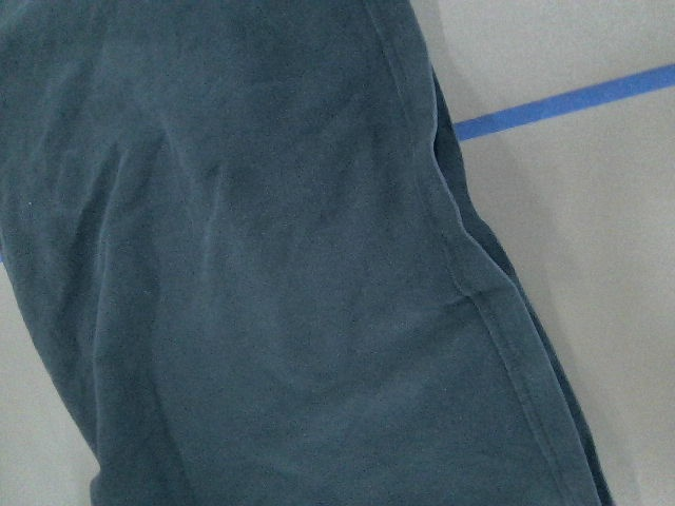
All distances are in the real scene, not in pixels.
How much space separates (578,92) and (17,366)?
45.0cm

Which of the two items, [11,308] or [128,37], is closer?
[128,37]

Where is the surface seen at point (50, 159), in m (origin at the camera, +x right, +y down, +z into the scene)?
(-0.208, -0.066, 0.350)

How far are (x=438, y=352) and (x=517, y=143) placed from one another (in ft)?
0.383

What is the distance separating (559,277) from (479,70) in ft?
0.369

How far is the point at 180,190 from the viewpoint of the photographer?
316mm

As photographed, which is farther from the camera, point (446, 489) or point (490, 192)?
point (446, 489)

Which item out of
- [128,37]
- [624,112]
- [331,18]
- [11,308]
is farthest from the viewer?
[11,308]

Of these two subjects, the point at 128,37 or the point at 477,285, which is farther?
the point at 128,37

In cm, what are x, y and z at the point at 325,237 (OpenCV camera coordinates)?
(-0.8, -0.8, 28.4)

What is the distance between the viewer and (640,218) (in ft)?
0.755

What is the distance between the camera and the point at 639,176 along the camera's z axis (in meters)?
0.228

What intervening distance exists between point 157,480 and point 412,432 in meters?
0.194

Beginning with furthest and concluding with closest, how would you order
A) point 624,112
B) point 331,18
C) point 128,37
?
point 128,37, point 331,18, point 624,112

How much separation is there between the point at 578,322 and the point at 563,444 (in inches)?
2.49

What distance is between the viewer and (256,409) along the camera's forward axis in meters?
0.316

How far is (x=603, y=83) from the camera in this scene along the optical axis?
0.228 m

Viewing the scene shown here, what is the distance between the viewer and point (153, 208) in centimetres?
32.5

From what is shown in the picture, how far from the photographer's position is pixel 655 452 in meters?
0.240

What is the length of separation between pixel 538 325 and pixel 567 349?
20mm

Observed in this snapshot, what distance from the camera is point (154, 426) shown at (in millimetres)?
348

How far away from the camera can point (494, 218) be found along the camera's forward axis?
9.99 inches

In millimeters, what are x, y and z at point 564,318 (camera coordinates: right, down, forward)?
(115, 34, 248)
